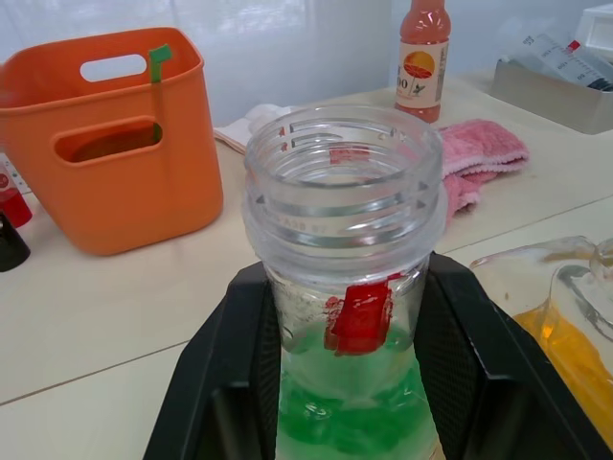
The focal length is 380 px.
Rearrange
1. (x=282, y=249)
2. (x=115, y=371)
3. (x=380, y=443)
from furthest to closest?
(x=115, y=371) > (x=380, y=443) > (x=282, y=249)

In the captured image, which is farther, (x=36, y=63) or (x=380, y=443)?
(x=36, y=63)

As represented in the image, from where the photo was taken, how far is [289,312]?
0.076 metres

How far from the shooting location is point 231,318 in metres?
0.068

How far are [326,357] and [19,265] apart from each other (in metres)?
0.390

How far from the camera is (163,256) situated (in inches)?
13.85

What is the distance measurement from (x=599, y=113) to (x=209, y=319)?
0.560 metres

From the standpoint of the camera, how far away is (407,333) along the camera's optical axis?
0.081 metres

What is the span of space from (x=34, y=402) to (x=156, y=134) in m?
0.207

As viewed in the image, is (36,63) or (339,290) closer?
(339,290)

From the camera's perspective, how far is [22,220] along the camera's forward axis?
0.390 metres

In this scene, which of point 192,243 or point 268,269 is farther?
point 192,243

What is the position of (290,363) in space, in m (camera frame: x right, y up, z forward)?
(-0.003, -0.031, 0.088)

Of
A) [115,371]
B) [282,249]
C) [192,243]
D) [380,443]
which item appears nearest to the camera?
[282,249]

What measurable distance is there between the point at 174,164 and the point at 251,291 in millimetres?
272

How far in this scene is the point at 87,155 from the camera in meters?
0.311

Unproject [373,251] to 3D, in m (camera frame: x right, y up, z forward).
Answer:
(0.011, -0.004, 0.064)

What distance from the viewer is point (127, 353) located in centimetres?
26.8

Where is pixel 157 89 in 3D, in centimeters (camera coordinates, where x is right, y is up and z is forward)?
(-11.0, 10.3, 28.1)

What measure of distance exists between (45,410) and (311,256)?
0.262m

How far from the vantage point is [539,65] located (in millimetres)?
514

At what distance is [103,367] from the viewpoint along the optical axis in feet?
0.851
